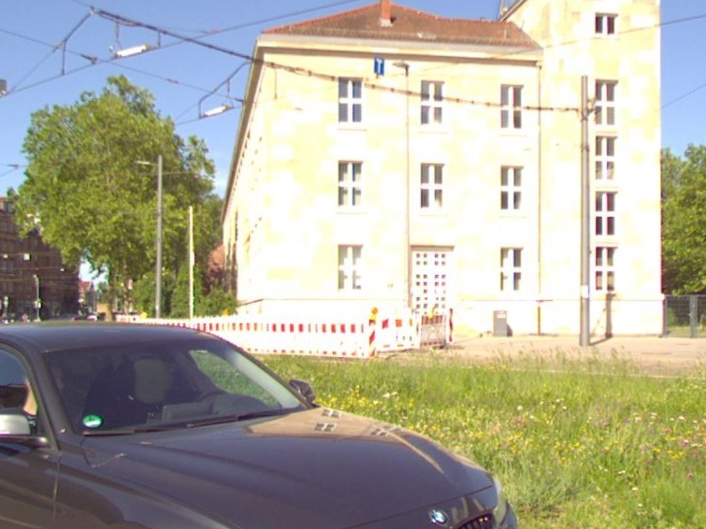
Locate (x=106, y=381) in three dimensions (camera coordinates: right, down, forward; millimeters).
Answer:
(-1473, 679, 5565)

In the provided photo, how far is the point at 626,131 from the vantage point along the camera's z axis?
133 feet

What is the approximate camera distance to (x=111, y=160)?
207 feet

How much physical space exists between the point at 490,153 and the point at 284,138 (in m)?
9.05

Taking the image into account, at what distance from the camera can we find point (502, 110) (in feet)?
136

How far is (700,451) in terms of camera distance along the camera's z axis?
23.9 ft

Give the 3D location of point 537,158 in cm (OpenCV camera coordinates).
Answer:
(811, -453, 4117)

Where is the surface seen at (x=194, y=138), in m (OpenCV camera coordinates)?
(-11.38, -8.81, 67.75)

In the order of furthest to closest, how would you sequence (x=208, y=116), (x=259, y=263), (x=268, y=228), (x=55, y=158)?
1. (x=55, y=158)
2. (x=259, y=263)
3. (x=268, y=228)
4. (x=208, y=116)

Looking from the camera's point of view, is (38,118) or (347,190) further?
(38,118)

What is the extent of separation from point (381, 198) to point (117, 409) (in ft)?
115

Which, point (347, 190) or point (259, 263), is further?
point (259, 263)

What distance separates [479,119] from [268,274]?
11318mm

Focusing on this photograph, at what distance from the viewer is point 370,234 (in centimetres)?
3984

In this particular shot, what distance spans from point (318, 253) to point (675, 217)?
38.7 m

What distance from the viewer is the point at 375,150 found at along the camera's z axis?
40.1 metres

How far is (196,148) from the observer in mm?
67202

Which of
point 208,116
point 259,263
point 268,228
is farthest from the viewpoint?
point 259,263

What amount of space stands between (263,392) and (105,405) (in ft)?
3.04

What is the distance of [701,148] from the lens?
67.5m

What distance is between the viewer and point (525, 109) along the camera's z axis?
41347mm

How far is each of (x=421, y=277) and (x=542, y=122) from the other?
844cm

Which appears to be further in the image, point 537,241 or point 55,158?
point 55,158
